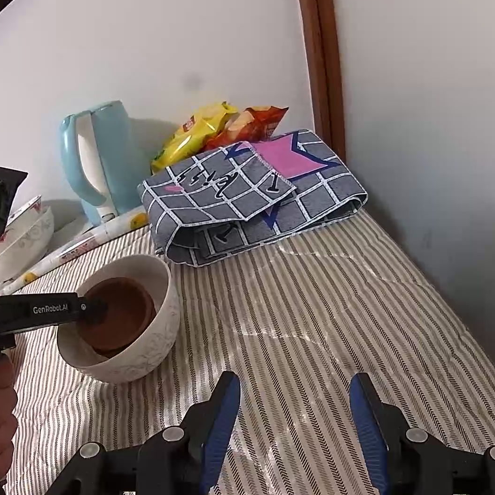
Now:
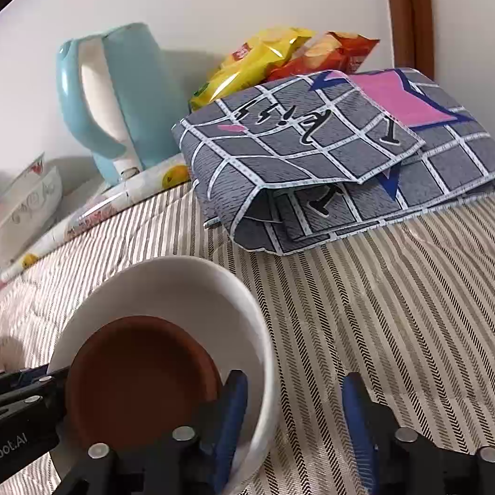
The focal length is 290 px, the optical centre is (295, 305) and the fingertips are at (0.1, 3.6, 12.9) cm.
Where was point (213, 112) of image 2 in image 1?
[163, 176]
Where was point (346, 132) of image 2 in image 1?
[245, 187]
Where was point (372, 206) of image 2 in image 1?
[256, 234]
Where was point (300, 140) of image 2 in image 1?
[214, 195]
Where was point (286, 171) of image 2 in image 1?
[197, 216]
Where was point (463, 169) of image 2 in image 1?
[322, 202]
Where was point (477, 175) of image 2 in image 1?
[331, 204]
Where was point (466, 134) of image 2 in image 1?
[330, 176]
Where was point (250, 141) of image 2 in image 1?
[183, 198]
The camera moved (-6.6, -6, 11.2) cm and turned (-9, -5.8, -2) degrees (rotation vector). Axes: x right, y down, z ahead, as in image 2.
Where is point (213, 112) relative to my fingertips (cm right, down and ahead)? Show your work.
In image 1: (163, 176)
Lens distortion: too large to triangulate
Depth ≈ 21.6 cm
Right of the camera ≈ -7.6 cm
Down from the camera ≈ -17.8 cm
From the fingertips = (right, down, depth) − fingertips = (-7.6, -17.8, 21.6) − (0.1, 3.6, 12.9) = (-7.7, -21.4, 8.7) cm
If I closed now, would that point be between the fingertips? no
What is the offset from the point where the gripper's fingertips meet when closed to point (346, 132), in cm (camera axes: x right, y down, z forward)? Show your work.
In image 1: (245, 187)
Lens distortion: too large to triangulate
Depth ≈ 20.8 cm
Right of the camera ≈ 4.3 cm
Down from the camera ≈ -14.4 cm
From the fingertips = (right, down, depth) − fingertips = (4.3, -14.4, 20.8) − (0.1, 3.6, 12.9) = (4.2, -18.0, 7.9) cm
If I closed now, would that point be between the fingertips? no
